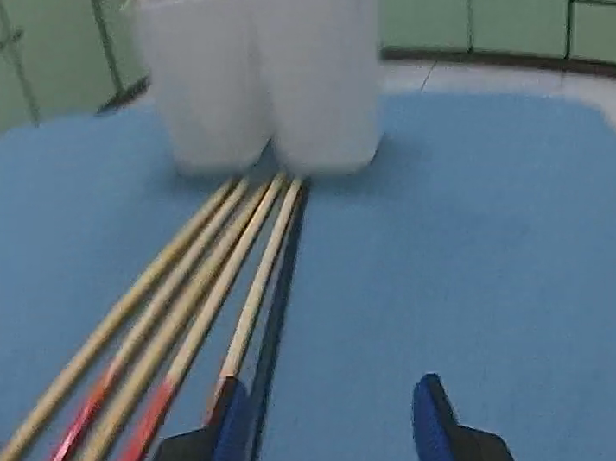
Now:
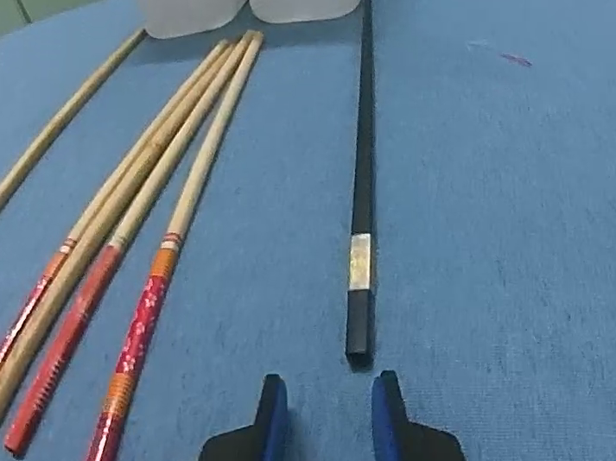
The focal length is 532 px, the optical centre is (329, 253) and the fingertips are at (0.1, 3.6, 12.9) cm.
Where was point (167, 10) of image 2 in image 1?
[197, 145]
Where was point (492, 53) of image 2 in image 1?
[500, 216]
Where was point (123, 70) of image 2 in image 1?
[151, 198]
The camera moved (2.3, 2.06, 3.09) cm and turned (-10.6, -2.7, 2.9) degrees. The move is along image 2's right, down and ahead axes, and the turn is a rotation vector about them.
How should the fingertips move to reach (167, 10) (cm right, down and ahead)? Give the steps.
Match in image 1: (197, 145)
Lens distortion: too large to triangulate
Depth by eye: about 28.8 cm
Right of the camera: about -9.9 cm
Down from the camera: about -14.7 cm
From the fingertips = (right, down, depth) - fingertips = (-9.9, -14.7, 28.8) - (0.1, 3.6, 12.9) = (-10.0, -18.3, 15.9) cm
Would closing now pinch that exact spot? no
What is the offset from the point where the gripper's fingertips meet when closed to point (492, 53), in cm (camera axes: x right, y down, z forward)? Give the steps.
Match in image 1: (500, 216)
Lens distortion: too large to triangulate
Depth by eye: about 22.5 cm
Right of the camera: about 7.5 cm
Down from the camera: about -9.2 cm
From the fingertips = (right, down, depth) - fingertips = (7.5, -9.2, 22.5) - (0.1, 3.6, 12.9) = (7.4, -12.8, 9.6) cm
Would closing now pinch that exact spot? no
